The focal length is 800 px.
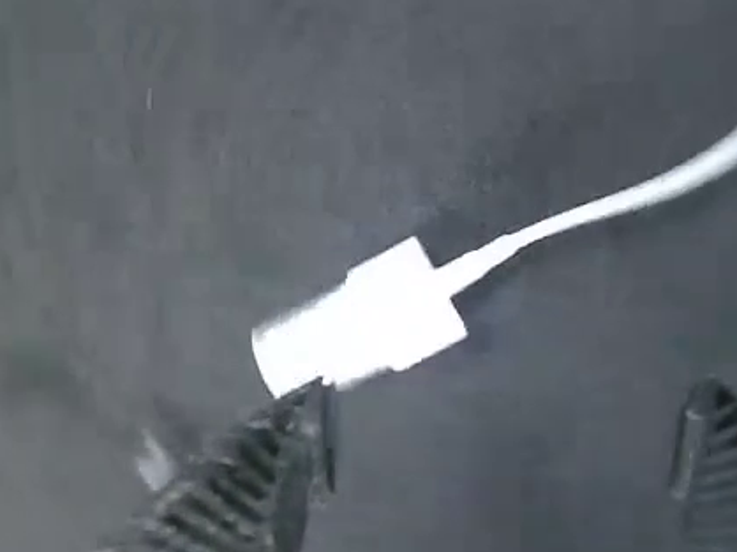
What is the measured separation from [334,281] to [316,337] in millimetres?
14

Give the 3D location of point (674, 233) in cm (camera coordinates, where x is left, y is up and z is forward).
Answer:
(-6.9, 1.0, 17.9)

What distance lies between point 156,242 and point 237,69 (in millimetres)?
40

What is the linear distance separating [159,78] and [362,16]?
0.043m

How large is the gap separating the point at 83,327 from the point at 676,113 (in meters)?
0.136

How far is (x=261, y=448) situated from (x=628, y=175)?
10.7cm

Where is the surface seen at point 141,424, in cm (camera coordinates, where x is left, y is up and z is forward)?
(5.2, -3.4, 18.4)

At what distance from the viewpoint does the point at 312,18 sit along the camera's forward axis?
16.3 centimetres

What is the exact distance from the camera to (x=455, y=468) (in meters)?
0.193

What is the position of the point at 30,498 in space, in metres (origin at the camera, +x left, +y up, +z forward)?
(0.078, -0.051, 0.188)

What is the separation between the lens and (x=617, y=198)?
176 mm

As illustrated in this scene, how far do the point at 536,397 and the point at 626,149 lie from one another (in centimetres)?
6.1

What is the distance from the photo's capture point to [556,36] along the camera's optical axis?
0.166 m

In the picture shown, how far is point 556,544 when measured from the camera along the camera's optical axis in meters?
0.200

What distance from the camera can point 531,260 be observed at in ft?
0.587

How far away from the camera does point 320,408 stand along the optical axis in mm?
121

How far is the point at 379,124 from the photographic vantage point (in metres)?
0.169

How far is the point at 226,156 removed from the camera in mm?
169
